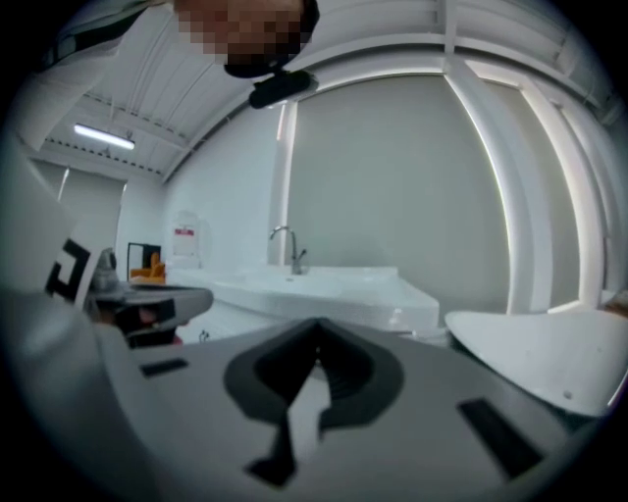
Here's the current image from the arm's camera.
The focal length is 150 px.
Which one is closer up, the spot at [237, 178] or the spot at [362, 228]?
spot at [362, 228]

camera to the faucet at [296, 264] distance pls
(in centimetres)
77.3

Depth comparison between the spot at [370, 125] and the spot at [255, 293]: which is farther?
spot at [370, 125]

